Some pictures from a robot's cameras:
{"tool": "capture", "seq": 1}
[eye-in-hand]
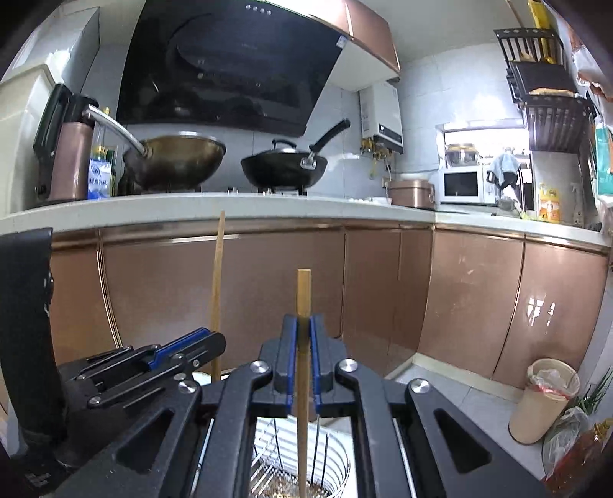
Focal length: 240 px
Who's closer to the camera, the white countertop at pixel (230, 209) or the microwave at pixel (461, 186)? the white countertop
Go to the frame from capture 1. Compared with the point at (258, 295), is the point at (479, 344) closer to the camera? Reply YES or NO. NO
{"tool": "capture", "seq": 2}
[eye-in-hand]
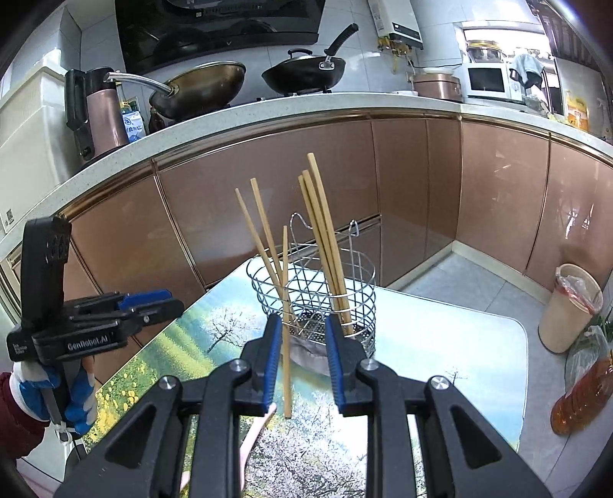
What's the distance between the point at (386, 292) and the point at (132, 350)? approximately 66.0 cm
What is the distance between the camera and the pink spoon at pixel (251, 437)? approximately 20.6 cm
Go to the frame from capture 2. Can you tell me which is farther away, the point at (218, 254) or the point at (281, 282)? the point at (218, 254)
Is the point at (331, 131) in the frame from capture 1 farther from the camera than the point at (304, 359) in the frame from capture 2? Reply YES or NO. YES
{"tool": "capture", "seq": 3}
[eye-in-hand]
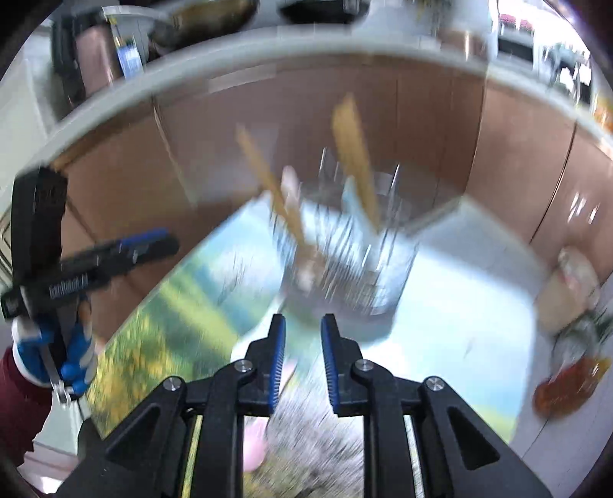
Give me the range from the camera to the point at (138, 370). approximately 27.7 cm
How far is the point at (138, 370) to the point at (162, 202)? approximately 32.6 cm
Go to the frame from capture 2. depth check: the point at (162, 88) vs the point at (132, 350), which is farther the point at (132, 350)
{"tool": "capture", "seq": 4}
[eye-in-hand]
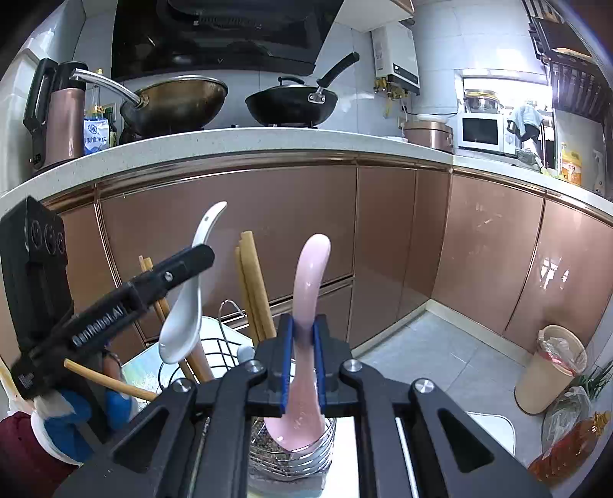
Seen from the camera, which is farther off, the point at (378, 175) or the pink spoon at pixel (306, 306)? the point at (378, 175)
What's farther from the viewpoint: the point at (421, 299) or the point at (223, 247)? the point at (421, 299)
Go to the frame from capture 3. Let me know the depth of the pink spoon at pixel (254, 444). approximately 19.7 cm
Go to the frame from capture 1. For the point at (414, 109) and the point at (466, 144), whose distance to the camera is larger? the point at (414, 109)
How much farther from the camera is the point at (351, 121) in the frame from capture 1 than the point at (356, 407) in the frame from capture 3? 126.4 cm
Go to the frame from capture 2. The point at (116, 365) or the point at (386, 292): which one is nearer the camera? the point at (386, 292)
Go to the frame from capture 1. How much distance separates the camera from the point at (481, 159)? approximately 114.4 cm
